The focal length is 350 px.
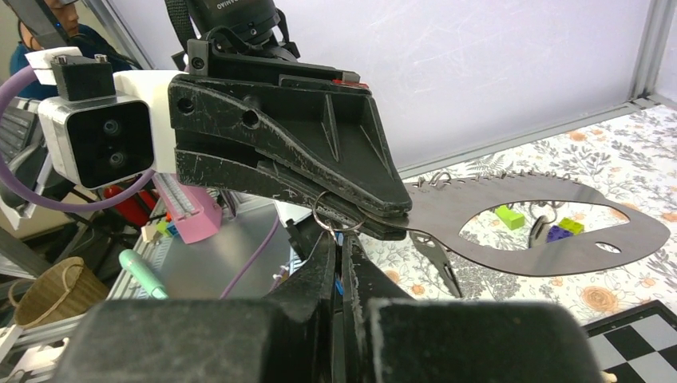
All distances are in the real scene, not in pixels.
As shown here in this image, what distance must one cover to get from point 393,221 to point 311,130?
0.066 metres

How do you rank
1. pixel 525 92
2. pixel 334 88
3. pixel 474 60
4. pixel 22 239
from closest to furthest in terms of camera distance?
pixel 334 88, pixel 474 60, pixel 525 92, pixel 22 239

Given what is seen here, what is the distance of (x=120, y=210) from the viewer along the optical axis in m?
2.386

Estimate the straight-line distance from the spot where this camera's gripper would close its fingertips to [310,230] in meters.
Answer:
0.405

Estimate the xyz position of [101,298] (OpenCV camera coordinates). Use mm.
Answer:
(-1326, 567, 1888)

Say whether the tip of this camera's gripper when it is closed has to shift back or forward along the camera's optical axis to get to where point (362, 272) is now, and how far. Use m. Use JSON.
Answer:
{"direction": "back", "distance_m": 0.053}

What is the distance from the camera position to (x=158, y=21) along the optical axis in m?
0.644

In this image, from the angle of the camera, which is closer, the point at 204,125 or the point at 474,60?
the point at 204,125

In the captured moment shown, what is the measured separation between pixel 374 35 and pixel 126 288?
2.579 feet

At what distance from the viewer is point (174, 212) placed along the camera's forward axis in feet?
2.656

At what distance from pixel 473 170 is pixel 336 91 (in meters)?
0.632

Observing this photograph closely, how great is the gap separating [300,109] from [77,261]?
7.256ft

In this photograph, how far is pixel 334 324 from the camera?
0.071 metres

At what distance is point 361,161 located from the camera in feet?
0.523

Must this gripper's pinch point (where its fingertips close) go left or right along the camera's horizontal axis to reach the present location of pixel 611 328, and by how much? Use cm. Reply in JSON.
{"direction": "right", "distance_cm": 33.5}

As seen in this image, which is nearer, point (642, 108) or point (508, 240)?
point (508, 240)

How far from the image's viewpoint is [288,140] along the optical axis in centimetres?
15.2

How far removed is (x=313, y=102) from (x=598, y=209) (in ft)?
1.987

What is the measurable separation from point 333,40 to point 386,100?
0.587 ft

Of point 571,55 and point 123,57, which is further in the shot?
point 571,55

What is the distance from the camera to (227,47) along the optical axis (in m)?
0.218

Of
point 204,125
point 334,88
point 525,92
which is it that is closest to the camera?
point 204,125

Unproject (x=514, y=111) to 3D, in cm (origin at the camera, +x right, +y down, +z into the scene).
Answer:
(41.2, -20.1, 81.9)

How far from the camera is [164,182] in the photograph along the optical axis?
2.545 feet

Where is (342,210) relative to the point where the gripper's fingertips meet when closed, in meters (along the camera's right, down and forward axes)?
(0.001, -0.012, -0.002)

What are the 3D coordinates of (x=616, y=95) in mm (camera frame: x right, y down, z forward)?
(650, -237, 807)

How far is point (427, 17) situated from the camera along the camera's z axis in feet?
2.221
